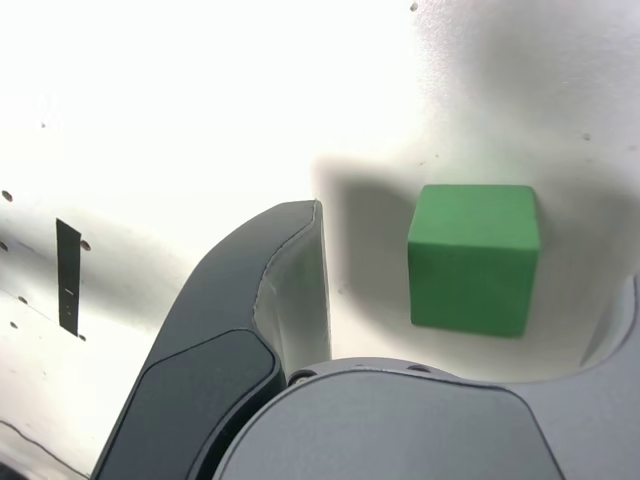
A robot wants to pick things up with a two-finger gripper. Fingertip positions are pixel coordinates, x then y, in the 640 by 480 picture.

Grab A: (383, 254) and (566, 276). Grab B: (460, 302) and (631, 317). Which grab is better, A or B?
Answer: A

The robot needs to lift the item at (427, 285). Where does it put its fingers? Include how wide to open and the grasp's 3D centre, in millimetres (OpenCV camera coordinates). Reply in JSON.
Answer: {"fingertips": [[392, 238], [560, 248]], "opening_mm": 62, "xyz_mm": [61, 1, 154]}

